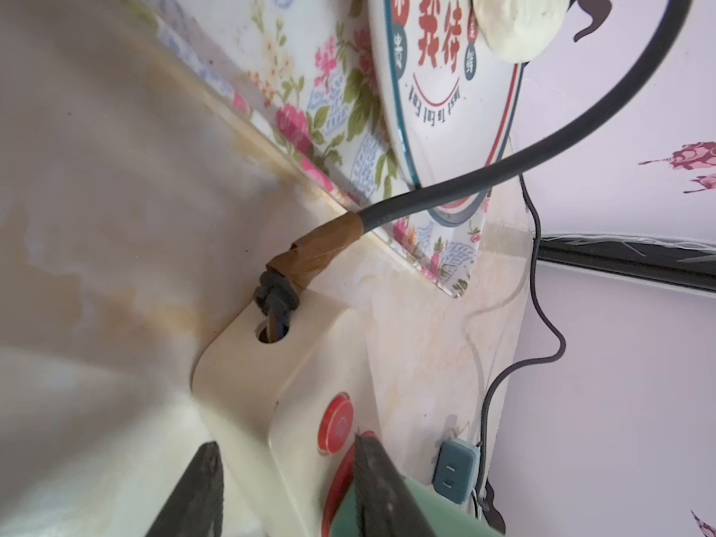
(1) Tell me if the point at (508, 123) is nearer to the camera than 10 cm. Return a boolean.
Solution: False
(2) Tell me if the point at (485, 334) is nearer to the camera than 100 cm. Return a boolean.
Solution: True
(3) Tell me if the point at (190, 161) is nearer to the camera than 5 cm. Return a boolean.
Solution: False
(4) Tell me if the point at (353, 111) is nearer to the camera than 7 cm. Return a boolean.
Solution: False
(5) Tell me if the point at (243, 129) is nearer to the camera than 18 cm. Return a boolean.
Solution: True
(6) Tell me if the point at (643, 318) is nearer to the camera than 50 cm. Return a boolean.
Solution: False
